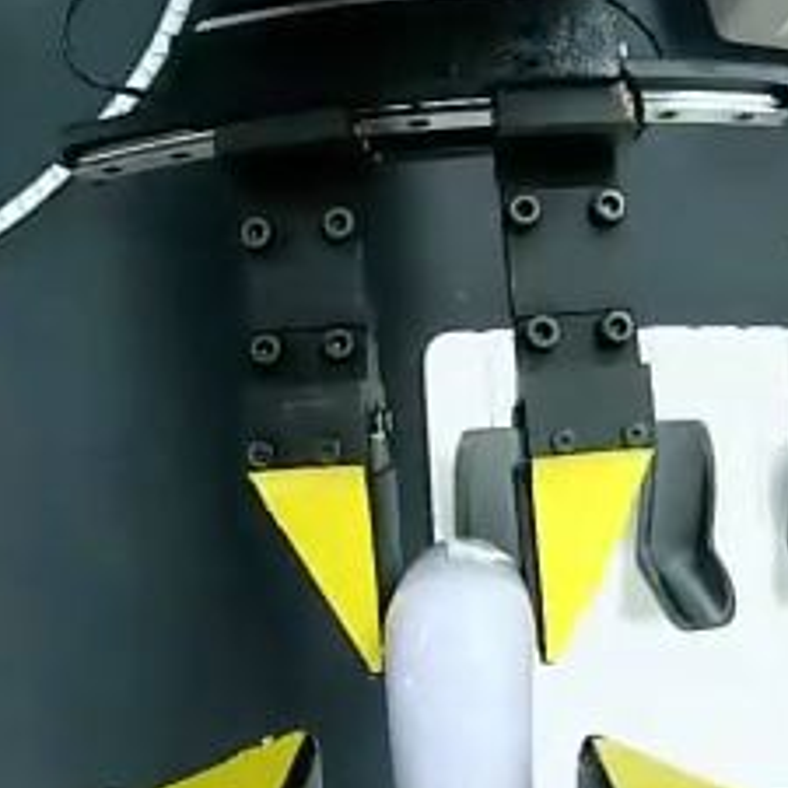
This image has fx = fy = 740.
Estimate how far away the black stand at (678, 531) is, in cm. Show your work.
Real size ≈ 6.7 cm
Edges: (662, 421), (693, 629)
Size in pixels = √((693 - 662)² + (629 - 421)²) = 210 px
Depth = focal length × real size / size in pixels = 740 × 6.7 / 210 = 23.6 cm
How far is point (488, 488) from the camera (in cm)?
22.4
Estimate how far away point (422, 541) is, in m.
0.26
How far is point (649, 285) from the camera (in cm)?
27.0
